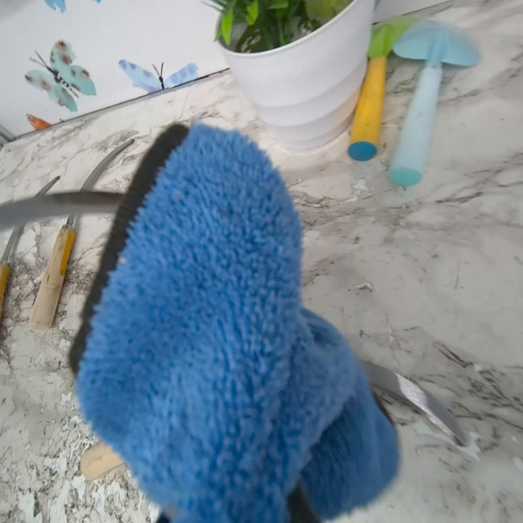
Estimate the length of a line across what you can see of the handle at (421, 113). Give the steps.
Actual size ~ 10.8 cm
Edges: (402, 186), (435, 63)
Size in the image = sqrt((435 - 402)**2 + (186 - 63)**2) = 127 px
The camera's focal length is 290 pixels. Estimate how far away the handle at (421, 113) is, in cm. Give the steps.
Distance from the camera = focal length * actual size / size in the image = 290 * 10.8 / 127 = 24.7 cm
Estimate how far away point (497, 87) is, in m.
0.252
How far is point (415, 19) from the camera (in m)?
0.314
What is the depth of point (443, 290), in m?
0.209
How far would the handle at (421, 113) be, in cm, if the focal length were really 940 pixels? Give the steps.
Distance from the camera = focal length * actual size / size in the image = 940 * 10.8 / 127 = 79.9 cm
